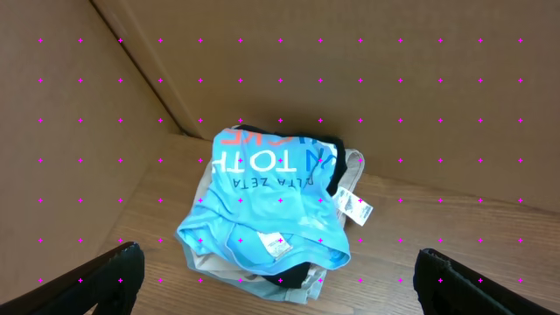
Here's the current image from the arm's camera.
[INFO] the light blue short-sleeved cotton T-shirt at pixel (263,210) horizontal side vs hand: Left.
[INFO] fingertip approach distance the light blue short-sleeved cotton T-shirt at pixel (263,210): 25cm.
